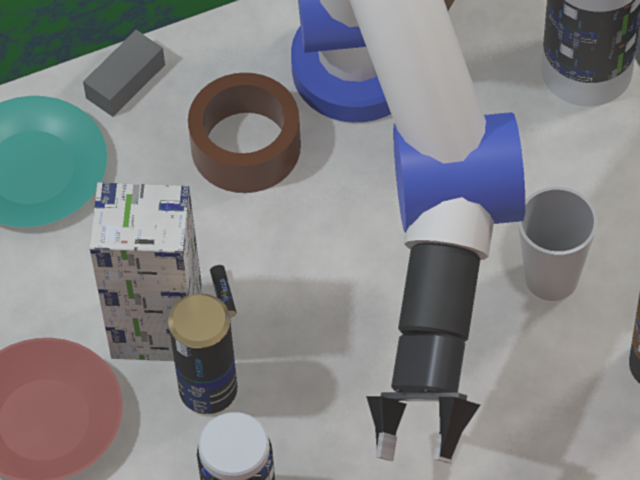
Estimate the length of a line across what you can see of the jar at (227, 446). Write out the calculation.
Actual size ~ 6.1 cm
Edges: (198, 446), (271, 446)
Size in the image = 271 - 198 = 73 px
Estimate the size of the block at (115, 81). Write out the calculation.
Actual size ~ 8.3 cm
Edges: (94, 103), (154, 42)
Size in the image = sqrt((154 - 94)**2 + (103 - 42)**2) = 86 px
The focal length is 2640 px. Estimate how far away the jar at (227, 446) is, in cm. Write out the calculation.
Distance = focal length * actual size / size in the image = 2640 * 6.1 / 73 = 220.6 cm
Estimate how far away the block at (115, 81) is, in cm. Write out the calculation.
Distance = focal length * actual size / size in the image = 2640 * 8.3 / 86 = 254.8 cm
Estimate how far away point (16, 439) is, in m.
2.351
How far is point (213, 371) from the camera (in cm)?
229.2
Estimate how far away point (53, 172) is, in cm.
249.3
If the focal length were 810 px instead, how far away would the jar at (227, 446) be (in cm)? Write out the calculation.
Distance = focal length * actual size / size in the image = 810 * 6.1 / 73 = 67.7 cm
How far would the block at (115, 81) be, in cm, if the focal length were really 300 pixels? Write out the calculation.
Distance = focal length * actual size / size in the image = 300 * 8.3 / 86 = 29.0 cm
